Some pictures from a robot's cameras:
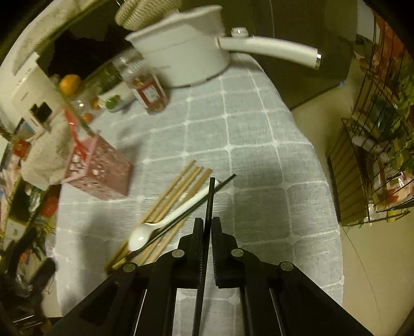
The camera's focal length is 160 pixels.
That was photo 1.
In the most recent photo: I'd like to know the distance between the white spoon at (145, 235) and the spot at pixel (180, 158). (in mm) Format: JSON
{"value_mm": 130}
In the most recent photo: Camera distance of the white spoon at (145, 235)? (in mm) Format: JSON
{"value_mm": 187}
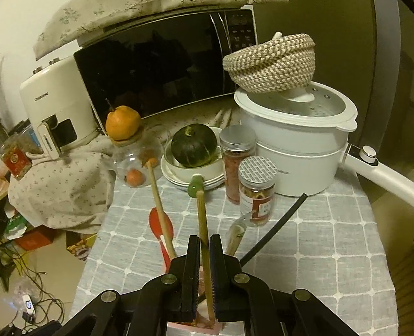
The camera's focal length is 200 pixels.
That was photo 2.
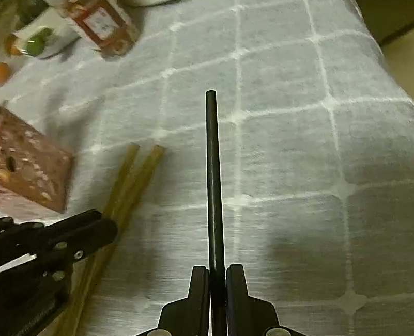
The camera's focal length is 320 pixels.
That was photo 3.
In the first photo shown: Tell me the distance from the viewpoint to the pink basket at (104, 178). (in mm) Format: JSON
{"value_mm": 196}
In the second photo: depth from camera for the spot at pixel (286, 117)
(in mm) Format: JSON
{"value_mm": 256}
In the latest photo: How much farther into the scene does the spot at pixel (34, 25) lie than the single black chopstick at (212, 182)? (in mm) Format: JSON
{"value_mm": 218}
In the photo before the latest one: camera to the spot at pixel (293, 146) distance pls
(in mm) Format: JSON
{"value_mm": 277}
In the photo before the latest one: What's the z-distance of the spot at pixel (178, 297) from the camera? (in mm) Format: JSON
{"value_mm": 66}
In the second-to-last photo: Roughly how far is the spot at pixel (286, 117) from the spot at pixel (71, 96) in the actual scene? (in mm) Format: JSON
{"value_mm": 544}
